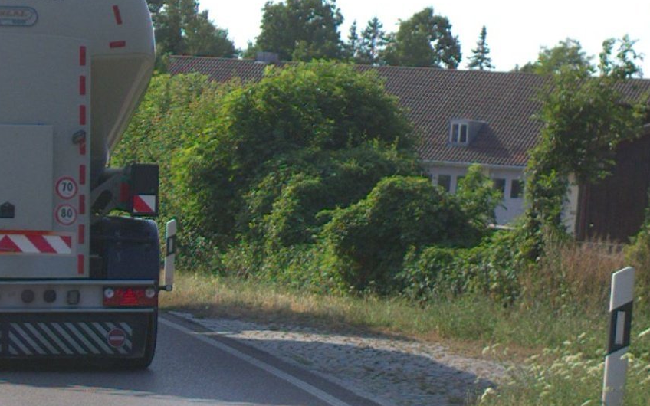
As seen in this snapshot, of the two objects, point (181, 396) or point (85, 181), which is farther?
point (85, 181)

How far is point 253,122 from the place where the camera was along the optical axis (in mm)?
41892

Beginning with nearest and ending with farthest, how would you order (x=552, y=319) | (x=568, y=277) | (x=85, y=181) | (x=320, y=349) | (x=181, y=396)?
(x=181, y=396)
(x=85, y=181)
(x=320, y=349)
(x=552, y=319)
(x=568, y=277)

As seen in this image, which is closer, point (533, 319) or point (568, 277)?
point (533, 319)

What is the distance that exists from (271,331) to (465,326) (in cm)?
234

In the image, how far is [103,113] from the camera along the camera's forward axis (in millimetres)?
20987

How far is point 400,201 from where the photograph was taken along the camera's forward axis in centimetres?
3557

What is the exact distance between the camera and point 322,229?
3982 centimetres

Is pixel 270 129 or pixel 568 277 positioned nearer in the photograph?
pixel 568 277

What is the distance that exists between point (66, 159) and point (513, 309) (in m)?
9.00

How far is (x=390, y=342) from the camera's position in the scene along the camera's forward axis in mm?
26775

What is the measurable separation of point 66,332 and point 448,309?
28.4 ft

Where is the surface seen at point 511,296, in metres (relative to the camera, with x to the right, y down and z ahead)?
(2.34, 1.16, 33.16)

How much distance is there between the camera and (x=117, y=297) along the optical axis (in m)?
20.7

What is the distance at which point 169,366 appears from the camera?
21335 mm

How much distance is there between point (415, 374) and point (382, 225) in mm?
13500

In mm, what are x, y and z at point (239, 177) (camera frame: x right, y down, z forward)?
(-1369, -410, 42082)

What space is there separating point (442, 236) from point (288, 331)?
7.94 metres

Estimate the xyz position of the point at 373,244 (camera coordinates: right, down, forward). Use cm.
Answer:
(66, 57, 3585)

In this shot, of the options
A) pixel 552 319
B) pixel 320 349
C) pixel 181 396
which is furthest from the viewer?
pixel 552 319

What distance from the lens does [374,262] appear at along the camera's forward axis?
3631 centimetres

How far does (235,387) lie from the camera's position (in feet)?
65.8

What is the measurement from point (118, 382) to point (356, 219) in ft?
66.7
